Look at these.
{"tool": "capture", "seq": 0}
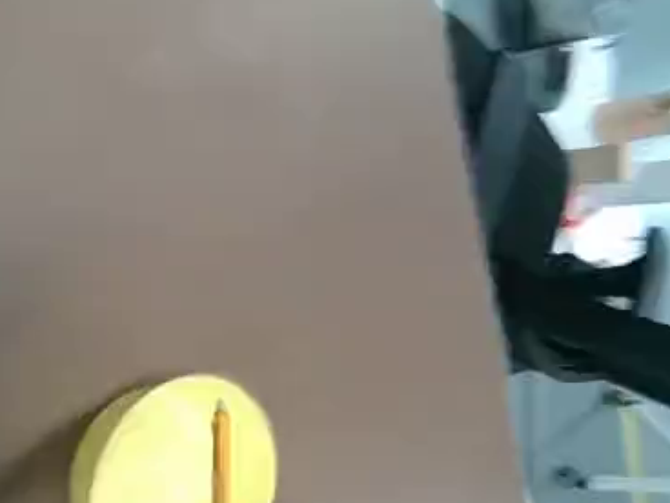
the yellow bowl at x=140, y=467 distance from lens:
37.5 centimeters.
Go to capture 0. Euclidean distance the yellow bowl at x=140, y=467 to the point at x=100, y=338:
7.7 centimeters.
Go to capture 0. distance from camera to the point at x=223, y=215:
43.2 centimeters.
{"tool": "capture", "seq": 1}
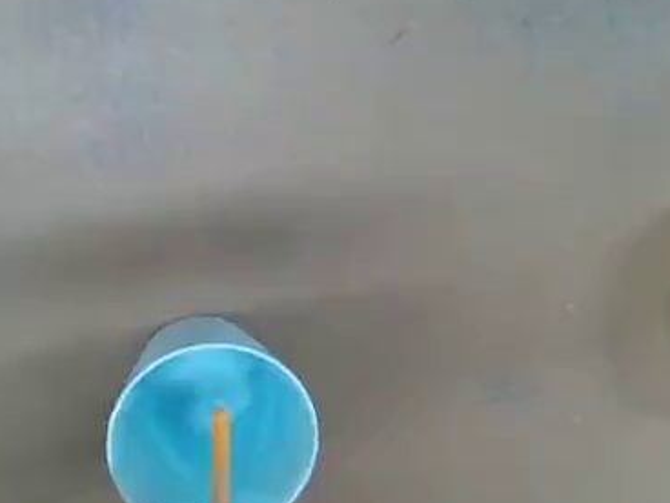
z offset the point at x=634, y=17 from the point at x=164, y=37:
5.2 centimeters.
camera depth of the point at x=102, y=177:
29.6 centimeters.
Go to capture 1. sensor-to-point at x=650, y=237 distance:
36.7 centimeters.
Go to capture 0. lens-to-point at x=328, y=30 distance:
51.1 centimeters.
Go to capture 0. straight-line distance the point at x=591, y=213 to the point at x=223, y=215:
192.4 centimeters.
